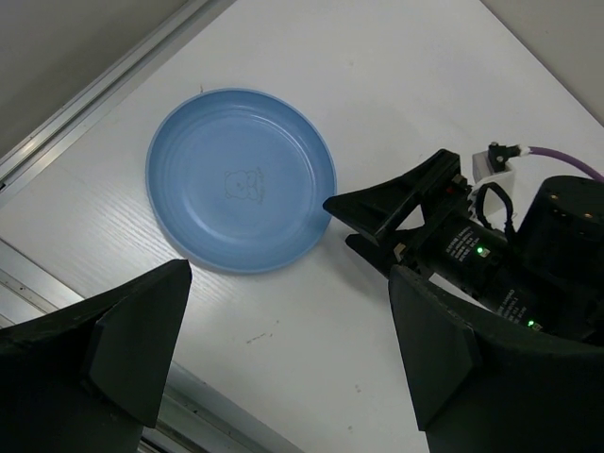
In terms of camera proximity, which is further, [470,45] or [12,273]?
[470,45]

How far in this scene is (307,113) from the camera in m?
0.447

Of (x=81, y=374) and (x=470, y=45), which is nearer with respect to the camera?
(x=81, y=374)

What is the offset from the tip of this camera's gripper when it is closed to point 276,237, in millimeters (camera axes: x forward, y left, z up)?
(249, 22, 9)

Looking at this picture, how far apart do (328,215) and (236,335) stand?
0.522 feet

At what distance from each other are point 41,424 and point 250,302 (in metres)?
0.316

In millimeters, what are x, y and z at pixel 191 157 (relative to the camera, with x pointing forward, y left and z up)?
(383, 115, 75)

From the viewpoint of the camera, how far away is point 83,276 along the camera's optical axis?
0.340 m

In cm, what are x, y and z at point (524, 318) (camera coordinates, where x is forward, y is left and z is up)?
(26.1, -15.8, -6.3)

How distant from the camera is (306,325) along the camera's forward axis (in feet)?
1.304

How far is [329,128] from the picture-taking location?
0.453 m

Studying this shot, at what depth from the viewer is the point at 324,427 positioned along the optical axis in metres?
0.384

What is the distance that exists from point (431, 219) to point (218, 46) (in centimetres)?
31.1

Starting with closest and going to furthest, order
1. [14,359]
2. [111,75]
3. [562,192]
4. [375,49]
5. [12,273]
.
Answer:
[14,359]
[562,192]
[12,273]
[111,75]
[375,49]

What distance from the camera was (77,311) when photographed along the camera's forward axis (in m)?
0.091

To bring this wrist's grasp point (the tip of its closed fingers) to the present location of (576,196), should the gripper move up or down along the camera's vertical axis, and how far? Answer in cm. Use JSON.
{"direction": "up", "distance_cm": 3.8}

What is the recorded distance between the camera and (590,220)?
0.217 meters

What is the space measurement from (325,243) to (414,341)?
0.308 metres

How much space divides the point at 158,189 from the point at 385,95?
31.5 cm

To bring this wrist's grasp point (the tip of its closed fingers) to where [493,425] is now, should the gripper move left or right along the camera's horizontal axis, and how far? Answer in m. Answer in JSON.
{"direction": "right", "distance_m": 0.042}

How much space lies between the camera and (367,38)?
50.1 cm

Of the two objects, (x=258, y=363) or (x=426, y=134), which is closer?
(x=258, y=363)

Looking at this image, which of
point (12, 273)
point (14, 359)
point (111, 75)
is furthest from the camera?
point (111, 75)

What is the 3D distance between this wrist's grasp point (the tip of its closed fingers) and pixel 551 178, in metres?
0.205

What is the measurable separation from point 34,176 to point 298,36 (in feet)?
1.103

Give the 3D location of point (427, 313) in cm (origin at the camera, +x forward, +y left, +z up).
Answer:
(10.3, -3.5, -2.3)

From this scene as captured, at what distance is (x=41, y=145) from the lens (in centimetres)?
35.7
